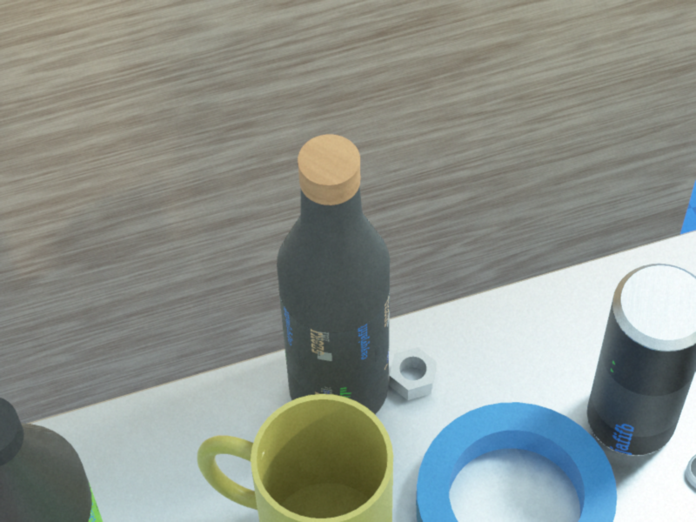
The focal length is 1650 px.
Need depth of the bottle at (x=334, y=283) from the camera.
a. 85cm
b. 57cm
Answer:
a
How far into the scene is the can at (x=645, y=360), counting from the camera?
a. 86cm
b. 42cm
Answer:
a
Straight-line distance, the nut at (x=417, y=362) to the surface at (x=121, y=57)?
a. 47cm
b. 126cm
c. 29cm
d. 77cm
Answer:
c
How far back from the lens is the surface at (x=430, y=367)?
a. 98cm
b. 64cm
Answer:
a
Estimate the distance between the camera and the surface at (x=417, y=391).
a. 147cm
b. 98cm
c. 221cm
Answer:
b
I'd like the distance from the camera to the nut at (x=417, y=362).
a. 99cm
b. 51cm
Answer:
a
